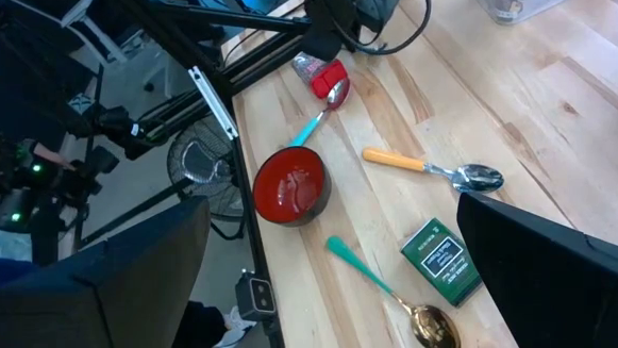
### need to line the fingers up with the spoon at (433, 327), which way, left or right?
Right for the spoon at (433, 327).

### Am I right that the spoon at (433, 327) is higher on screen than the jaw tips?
No.

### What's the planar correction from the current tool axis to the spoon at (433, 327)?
It's 11.9 centimetres right and 24.0 centimetres down in the gripper's frame.

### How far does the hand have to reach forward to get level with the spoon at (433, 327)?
17.7 centimetres.

